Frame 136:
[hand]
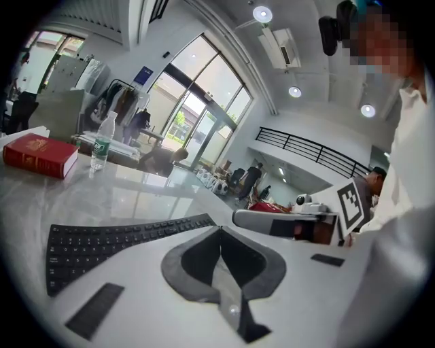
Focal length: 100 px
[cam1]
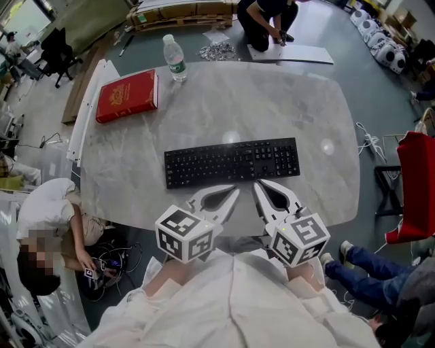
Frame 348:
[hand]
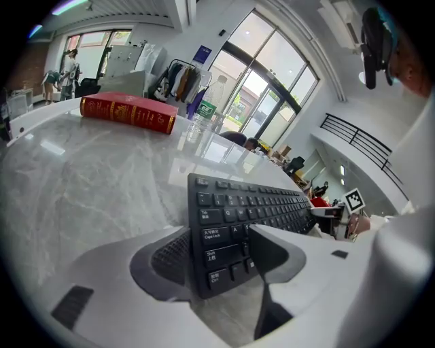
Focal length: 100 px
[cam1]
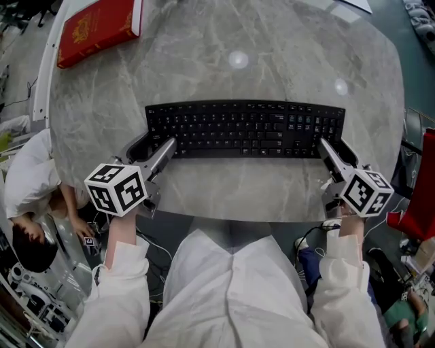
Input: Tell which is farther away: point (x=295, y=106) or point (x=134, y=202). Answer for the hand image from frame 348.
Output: Point (x=295, y=106), it's more distant.
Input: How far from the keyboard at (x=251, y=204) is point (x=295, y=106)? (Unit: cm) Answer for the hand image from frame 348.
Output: My estimate is 473 centimeters.
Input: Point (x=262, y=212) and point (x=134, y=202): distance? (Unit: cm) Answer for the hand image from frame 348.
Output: approx 15 centimeters
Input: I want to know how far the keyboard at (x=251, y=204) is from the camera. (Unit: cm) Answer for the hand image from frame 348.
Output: About 12 centimeters.
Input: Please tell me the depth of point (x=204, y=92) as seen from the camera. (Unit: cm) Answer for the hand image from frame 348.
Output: It's about 204 centimeters away.
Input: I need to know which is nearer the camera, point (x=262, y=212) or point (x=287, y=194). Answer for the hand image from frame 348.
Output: Point (x=262, y=212) is closer to the camera.
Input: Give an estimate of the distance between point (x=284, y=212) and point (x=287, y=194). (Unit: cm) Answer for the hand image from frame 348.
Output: Close to 11 centimeters.
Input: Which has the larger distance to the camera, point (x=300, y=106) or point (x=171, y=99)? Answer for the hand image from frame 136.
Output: Point (x=300, y=106) lies farther out.
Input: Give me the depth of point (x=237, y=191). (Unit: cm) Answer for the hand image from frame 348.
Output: It's 12 centimeters away.
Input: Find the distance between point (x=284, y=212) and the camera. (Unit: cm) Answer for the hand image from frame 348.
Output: The depth is 14 centimeters.
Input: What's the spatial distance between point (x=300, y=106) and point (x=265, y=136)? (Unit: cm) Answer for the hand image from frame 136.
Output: That's roughly 244 centimeters.
